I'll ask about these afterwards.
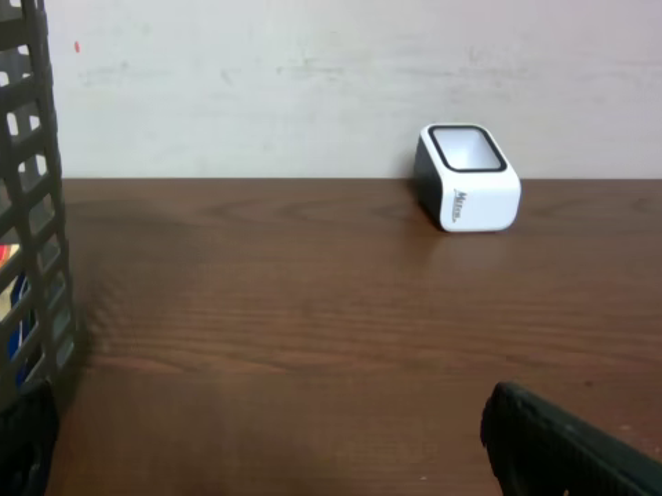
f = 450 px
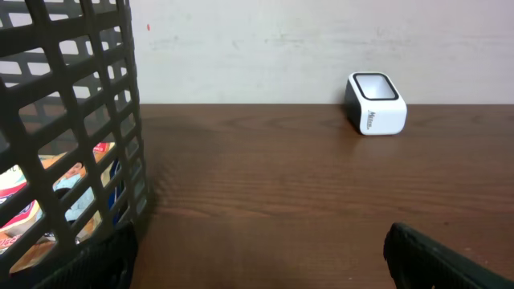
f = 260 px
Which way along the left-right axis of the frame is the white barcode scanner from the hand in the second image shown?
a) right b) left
a) right
